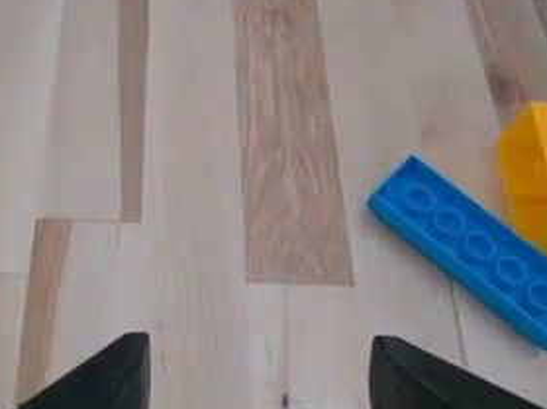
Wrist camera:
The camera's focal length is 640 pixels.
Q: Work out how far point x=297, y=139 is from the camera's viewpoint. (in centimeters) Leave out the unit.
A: 31
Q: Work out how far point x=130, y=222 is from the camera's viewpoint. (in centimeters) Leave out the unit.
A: 27
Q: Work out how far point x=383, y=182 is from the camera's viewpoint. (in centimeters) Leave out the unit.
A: 30
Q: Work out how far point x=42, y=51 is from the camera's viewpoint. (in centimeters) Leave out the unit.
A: 30
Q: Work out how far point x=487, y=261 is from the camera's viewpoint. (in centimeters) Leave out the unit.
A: 28
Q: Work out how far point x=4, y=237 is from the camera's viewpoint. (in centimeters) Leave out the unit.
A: 25
